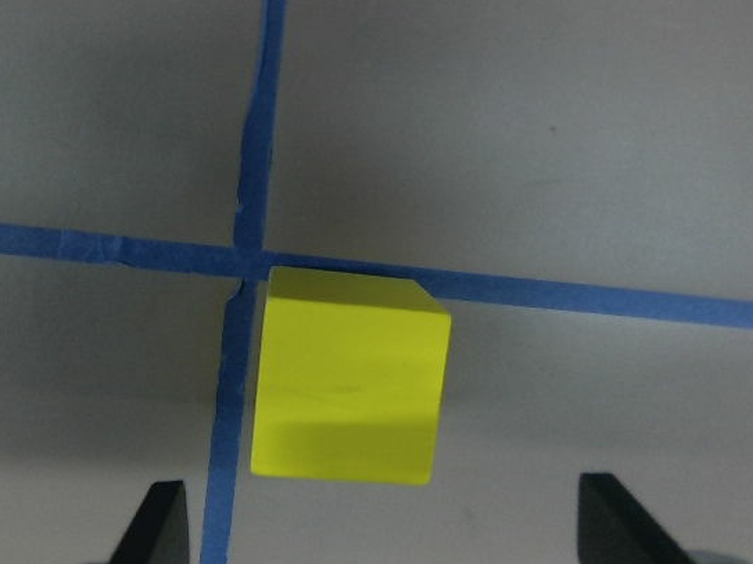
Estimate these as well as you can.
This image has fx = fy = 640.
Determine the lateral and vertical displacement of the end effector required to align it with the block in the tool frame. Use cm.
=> Shift 0.6 cm left and 2.5 cm up.
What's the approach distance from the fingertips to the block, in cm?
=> Roughly 1.5 cm ahead of the tips.
